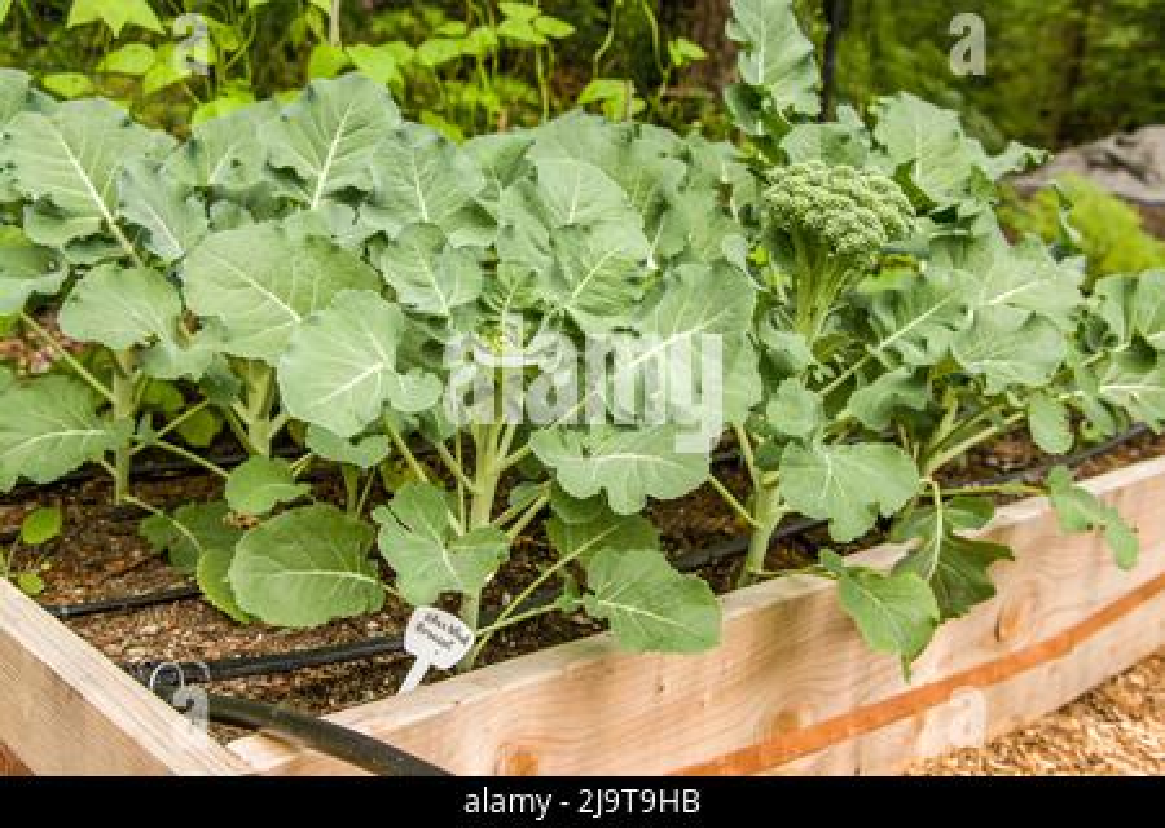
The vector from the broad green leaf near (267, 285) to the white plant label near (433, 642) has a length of 0.38 m.
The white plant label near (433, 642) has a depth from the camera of 2.03 m.
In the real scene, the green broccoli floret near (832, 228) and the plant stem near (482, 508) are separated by 0.46 m, point to point.
